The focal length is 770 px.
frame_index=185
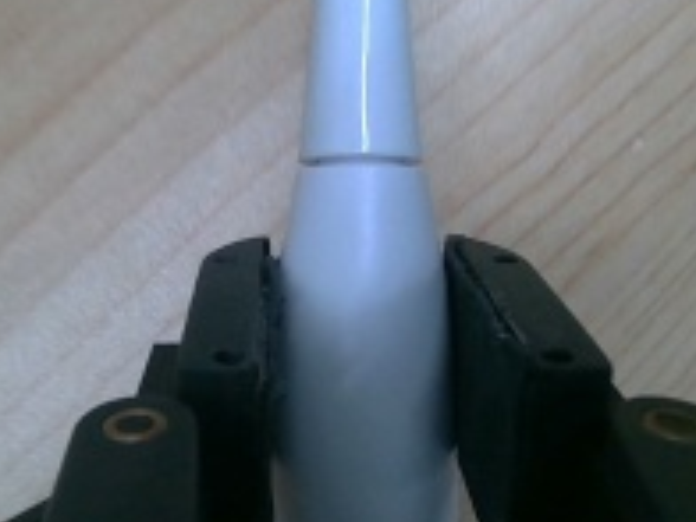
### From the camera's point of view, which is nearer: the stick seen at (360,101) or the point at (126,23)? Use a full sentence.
Weighing the stick seen at (360,101) against the point at (126,23) for camera distance, the nearer is the stick seen at (360,101).

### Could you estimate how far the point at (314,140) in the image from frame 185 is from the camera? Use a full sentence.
Seen from the camera, the point at (314,140) in the image from frame 185 lies at a depth of 3.6 inches.

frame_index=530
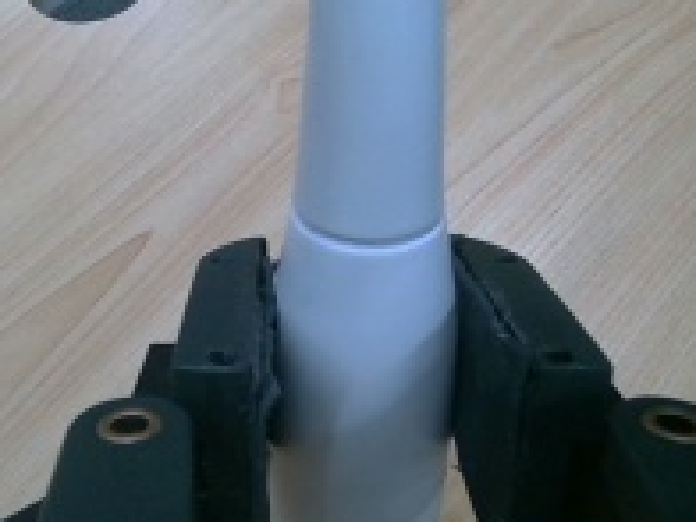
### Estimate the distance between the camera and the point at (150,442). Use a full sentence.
The point at (150,442) has a depth from the camera of 2.7 inches.

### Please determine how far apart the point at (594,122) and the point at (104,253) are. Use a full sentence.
A string stretched from the point at (594,122) to the point at (104,253) would measure 6.6 inches.

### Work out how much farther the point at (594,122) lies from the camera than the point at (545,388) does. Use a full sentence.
From the camera, the point at (594,122) is more distant than the point at (545,388) by 7.5 inches.

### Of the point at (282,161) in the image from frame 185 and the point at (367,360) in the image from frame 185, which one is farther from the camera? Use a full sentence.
Between the point at (282,161) in the image from frame 185 and the point at (367,360) in the image from frame 185, the one that lies farther from the camera is the point at (282,161) in the image from frame 185.

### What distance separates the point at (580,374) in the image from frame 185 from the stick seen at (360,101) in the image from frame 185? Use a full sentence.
The estimated distance from the stick seen at (360,101) in the image from frame 185 to the point at (580,374) in the image from frame 185 is 1.5 inches.

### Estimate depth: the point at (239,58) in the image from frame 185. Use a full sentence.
Measured from the camera, the point at (239,58) in the image from frame 185 is 4.8 inches away.

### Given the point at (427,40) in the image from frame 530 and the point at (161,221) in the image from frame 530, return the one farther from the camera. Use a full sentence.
Of the point at (427,40) in the image from frame 530 and the point at (161,221) in the image from frame 530, the one farther from the camera is the point at (161,221) in the image from frame 530.

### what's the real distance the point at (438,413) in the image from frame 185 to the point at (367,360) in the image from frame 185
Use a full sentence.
In the real scene, the point at (438,413) in the image from frame 185 and the point at (367,360) in the image from frame 185 are separated by 0.5 inches, point to point.

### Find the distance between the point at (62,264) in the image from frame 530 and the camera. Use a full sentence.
The point at (62,264) in the image from frame 530 lies at roughly 9.1 inches from the camera.

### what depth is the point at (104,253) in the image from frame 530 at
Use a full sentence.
The camera depth at the point at (104,253) in the image from frame 530 is 9.2 inches.

